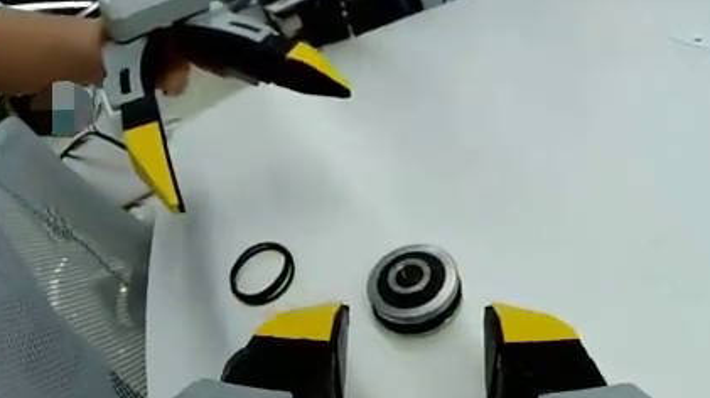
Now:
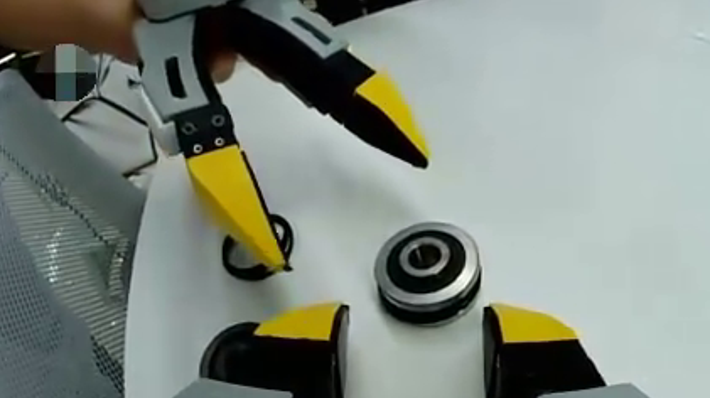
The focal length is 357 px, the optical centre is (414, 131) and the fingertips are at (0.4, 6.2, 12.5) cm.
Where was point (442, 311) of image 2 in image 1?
[428, 323]
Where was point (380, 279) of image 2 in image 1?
[372, 298]
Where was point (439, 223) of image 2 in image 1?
[421, 245]
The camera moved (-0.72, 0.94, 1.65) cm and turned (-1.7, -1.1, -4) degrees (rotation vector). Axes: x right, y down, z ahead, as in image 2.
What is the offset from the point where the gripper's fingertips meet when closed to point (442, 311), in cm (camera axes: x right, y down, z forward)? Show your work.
In image 1: (428, 323)
Lens distortion: too large to triangulate
Estimated depth ≈ 12.2 cm
Right of the camera ≈ 1.1 cm
Down from the camera ≈ 6.8 cm
Offset = (right, down, depth) - fingertips = (1.1, 6.8, 12.2) - (0.4, 6.2, 12.5) = (0.7, 0.6, -0.3) cm
Would closing now pinch that exact spot? yes
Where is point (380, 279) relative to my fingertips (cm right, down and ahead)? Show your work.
In image 1: (372, 298)
Lens distortion: too large to triangulate
Estimated depth ≈ 13.1 cm
Right of the camera ≈ -1.3 cm
Down from the camera ≈ 5.8 cm
Offset = (right, down, depth) - fingertips = (-1.3, 5.8, 13.1) - (0.4, 6.2, 12.5) = (-1.7, -0.4, 0.6) cm
Would closing now pinch that exact spot? maybe
